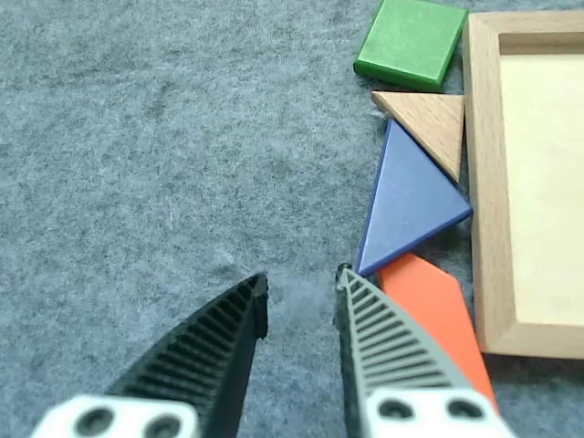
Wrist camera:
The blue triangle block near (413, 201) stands 1.8 cm high.
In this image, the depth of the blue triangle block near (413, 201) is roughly 14.3 cm.
